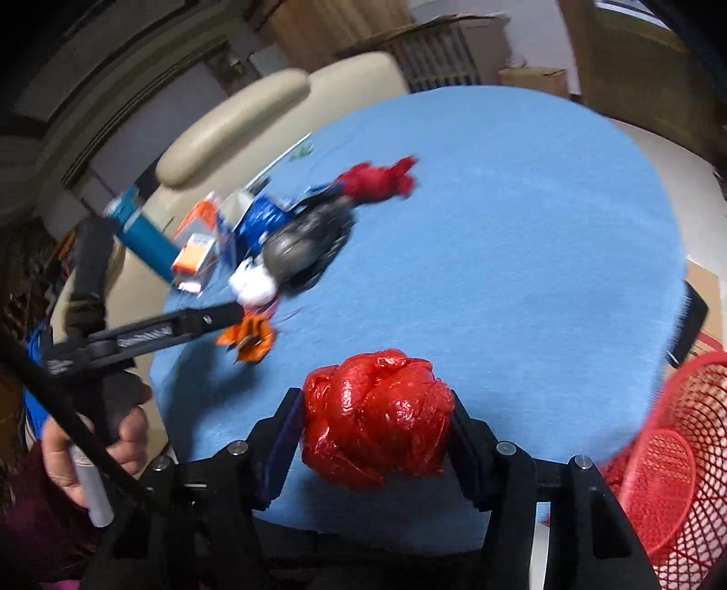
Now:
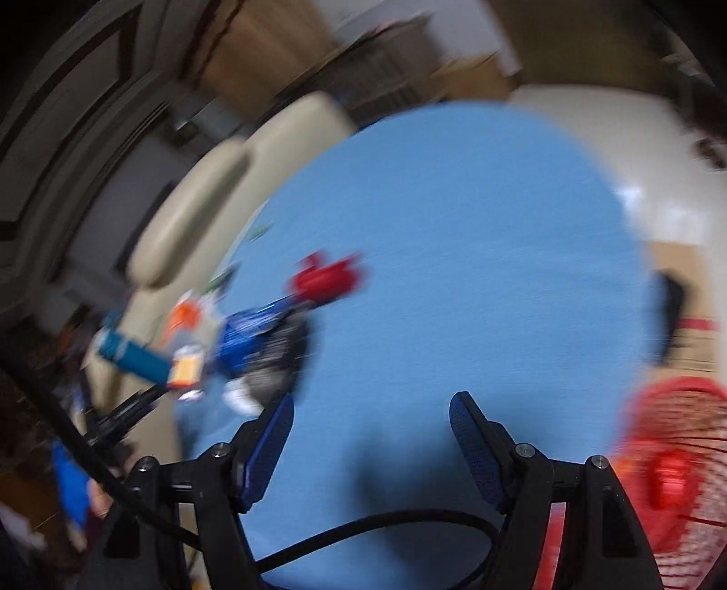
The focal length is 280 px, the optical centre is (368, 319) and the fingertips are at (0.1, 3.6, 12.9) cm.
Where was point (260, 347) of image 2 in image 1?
[290, 221]
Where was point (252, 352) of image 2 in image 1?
[277, 228]
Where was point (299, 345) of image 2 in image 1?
[332, 226]
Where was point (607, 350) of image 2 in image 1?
[648, 291]
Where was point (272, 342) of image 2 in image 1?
[304, 217]
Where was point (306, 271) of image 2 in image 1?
[356, 167]
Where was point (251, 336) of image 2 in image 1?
[280, 212]
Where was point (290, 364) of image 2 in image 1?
[317, 238]
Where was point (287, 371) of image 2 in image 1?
[312, 243]
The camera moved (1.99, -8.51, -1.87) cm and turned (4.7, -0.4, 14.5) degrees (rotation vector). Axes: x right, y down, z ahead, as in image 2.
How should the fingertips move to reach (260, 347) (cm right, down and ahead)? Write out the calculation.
Same point in image 1: (290, 221)
Lens distortion: too large to triangulate
Depth by eye ≈ 28.7 cm
Right of the camera ≈ -11.7 cm
Down from the camera ≈ 3.0 cm
From the fingertips = (right, down, depth) - fingertips = (-11.7, 3.0, 28.7) - (0.1, 3.6, 12.9) = (-11.8, -0.6, 15.8) cm
Would closing now pinch that exact spot? no
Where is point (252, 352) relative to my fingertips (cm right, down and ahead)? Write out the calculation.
Same point in image 1: (277, 228)
Lens distortion: too large to triangulate
Depth by eye ≈ 30.9 cm
Right of the camera ≈ -13.7 cm
Down from the camera ≈ 3.9 cm
From the fingertips = (right, down, depth) - fingertips = (-13.7, 3.9, 30.9) - (0.1, 3.6, 12.9) = (-13.8, 0.3, 18.0) cm
Would closing now pinch that exact spot? no
